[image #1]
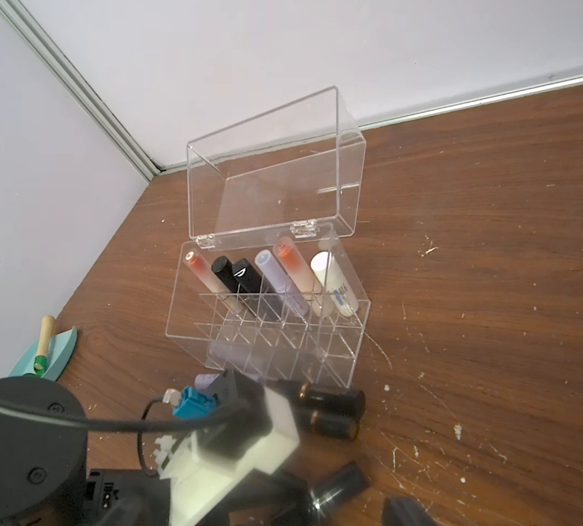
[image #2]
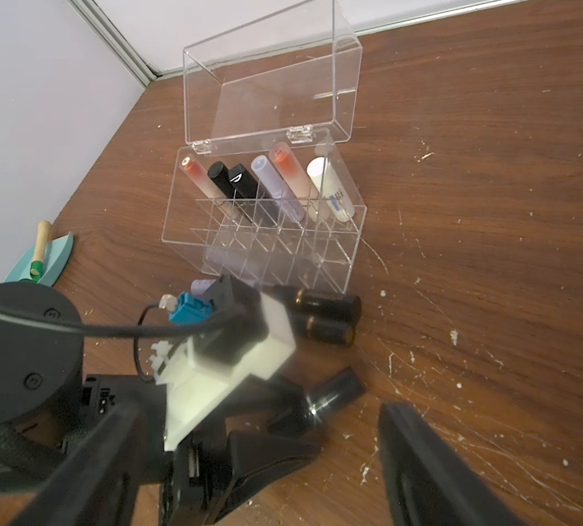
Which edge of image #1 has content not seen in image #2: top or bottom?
Top

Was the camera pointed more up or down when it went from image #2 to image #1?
Up

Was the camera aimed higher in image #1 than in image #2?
Yes

